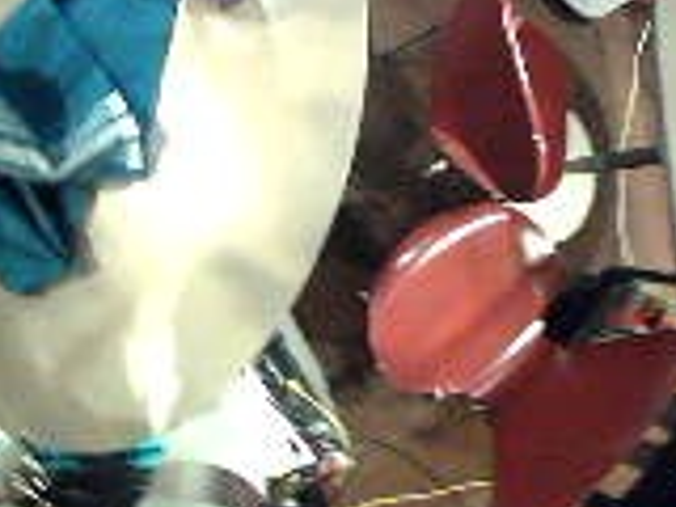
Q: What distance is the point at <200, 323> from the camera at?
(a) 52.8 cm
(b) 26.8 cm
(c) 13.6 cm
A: (b) 26.8 cm
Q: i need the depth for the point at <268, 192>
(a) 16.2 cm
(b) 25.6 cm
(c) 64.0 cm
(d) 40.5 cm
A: (b) 25.6 cm
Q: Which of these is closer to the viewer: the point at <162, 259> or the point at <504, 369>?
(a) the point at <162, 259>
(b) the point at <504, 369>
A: (a) the point at <162, 259>
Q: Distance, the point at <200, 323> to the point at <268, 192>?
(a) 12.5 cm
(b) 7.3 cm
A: (a) 12.5 cm
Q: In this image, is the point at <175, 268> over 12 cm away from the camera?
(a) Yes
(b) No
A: (a) Yes
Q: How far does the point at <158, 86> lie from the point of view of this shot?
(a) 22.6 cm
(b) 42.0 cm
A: (a) 22.6 cm
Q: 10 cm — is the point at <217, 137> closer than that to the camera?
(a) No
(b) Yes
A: (a) No
